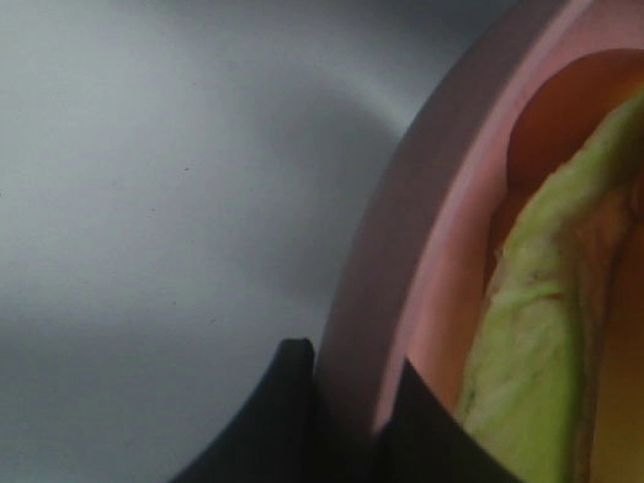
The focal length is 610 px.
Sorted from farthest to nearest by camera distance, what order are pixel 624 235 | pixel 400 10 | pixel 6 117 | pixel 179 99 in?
pixel 400 10, pixel 179 99, pixel 6 117, pixel 624 235

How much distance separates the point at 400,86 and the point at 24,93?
17.3 centimetres

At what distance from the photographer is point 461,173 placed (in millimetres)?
86

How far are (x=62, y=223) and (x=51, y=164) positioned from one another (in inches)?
0.86

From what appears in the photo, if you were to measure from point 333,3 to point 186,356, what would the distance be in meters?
0.169

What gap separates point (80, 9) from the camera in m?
0.212

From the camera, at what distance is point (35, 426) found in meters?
0.240

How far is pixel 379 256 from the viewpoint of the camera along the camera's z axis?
0.303 feet

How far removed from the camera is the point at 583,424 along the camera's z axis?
129mm

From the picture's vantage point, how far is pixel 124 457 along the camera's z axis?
0.267 meters

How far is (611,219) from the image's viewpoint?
0.397ft

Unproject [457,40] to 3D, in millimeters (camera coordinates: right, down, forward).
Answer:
(72, -107, 323)

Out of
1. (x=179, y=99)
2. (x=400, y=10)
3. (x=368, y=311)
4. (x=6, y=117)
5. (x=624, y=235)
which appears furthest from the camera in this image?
(x=400, y=10)

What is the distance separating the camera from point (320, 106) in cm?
28.2

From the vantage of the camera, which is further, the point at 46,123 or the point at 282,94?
the point at 282,94

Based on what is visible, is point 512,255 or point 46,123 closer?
point 512,255

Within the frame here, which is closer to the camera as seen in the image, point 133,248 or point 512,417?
point 512,417

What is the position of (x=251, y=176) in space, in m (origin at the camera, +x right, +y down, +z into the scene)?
(-0.031, -0.028, 0.269)

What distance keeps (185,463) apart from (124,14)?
194 millimetres

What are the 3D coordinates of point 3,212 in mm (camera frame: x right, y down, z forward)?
(-109, -10, 214)

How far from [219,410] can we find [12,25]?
0.182 m

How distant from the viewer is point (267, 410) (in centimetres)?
8.9

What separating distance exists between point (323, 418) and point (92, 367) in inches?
7.07
